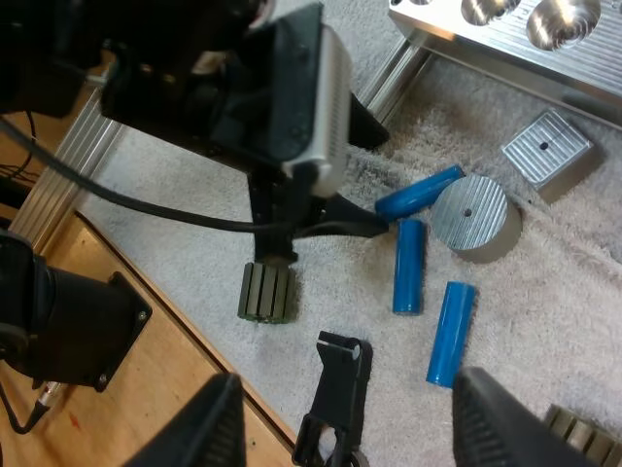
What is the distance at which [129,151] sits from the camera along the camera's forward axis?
2.144 ft

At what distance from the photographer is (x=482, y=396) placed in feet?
0.314

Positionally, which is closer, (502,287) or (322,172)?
(322,172)

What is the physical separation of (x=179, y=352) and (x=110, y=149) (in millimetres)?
281

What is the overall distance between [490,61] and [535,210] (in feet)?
0.315

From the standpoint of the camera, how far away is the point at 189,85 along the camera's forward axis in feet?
0.988

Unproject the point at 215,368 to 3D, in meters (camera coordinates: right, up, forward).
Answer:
(-0.084, -0.101, 0.483)

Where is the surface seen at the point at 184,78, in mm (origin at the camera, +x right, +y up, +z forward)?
(-66, 82, 294)

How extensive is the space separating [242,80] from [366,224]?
0.118 meters

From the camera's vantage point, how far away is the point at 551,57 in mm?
332

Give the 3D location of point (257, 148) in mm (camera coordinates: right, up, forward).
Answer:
(-31, 49, 303)

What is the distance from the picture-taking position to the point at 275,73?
11.07 inches

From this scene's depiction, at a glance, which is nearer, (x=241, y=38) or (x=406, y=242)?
(x=241, y=38)

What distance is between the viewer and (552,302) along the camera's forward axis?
34.4 cm

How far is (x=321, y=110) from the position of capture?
0.264 meters

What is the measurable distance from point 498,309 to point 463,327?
2.4 centimetres

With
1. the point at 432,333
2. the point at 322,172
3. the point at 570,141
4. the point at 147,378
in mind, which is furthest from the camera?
the point at 147,378

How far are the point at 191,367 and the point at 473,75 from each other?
1.052 ft

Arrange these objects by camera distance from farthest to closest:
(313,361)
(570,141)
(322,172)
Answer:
(313,361) → (570,141) → (322,172)

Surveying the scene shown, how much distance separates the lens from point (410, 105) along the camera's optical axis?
447mm

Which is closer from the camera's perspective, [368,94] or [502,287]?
[502,287]

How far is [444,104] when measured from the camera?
0.429 metres

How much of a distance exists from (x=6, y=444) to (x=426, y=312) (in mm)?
480
